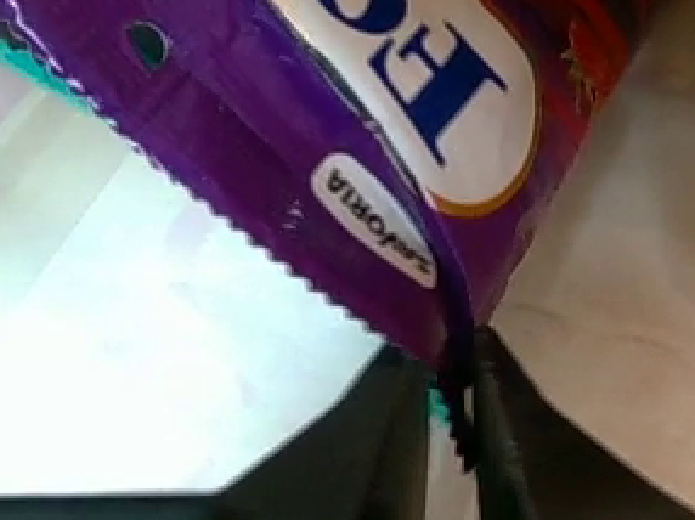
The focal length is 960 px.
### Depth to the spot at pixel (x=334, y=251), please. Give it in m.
0.123 meters

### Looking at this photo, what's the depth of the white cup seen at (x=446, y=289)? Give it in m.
not in the image

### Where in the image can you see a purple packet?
(x=341, y=86)

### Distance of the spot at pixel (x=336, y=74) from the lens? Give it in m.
0.116 meters

